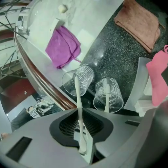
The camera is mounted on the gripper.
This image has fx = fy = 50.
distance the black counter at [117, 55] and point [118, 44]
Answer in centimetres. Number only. 3.6
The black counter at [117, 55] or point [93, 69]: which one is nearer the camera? black counter at [117, 55]
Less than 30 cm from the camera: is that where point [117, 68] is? yes
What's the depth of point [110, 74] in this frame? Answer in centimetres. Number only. 16.8
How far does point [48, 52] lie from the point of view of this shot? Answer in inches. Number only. 8.1
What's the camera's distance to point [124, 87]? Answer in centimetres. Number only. 16.5
